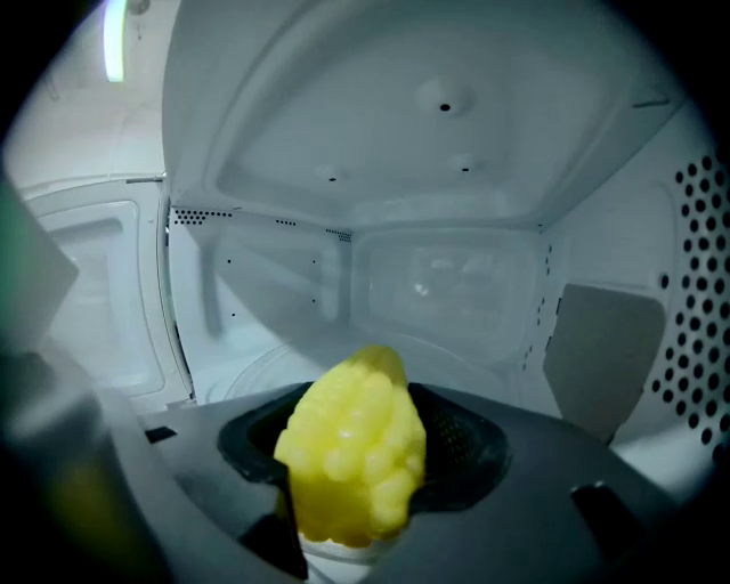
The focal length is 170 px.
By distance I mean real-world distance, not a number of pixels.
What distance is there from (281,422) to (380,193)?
208mm

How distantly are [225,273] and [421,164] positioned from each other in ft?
0.693

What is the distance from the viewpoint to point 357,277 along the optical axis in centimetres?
29.5

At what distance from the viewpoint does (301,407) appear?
7.3 centimetres

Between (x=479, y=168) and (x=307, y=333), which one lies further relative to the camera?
(x=307, y=333)

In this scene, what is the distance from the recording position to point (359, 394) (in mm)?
83

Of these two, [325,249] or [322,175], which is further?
[325,249]

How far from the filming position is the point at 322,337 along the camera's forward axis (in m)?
0.256

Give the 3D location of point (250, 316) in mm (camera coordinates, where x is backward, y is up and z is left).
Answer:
(-183, -26, 137)

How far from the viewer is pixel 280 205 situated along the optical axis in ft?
0.538

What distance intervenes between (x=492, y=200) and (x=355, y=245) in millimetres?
206

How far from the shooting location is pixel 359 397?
0.081 m

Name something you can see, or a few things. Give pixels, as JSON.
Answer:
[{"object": "glass turntable", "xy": [257, 371]}, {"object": "yellow corn cob", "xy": [351, 456]}]

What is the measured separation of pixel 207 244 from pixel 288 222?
9.8 centimetres

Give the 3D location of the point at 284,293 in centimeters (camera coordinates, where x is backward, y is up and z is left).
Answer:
(-22.0, 0.2, 10.8)

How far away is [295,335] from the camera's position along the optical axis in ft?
0.761

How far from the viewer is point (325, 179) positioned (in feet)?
0.463

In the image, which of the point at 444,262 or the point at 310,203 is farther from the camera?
the point at 444,262
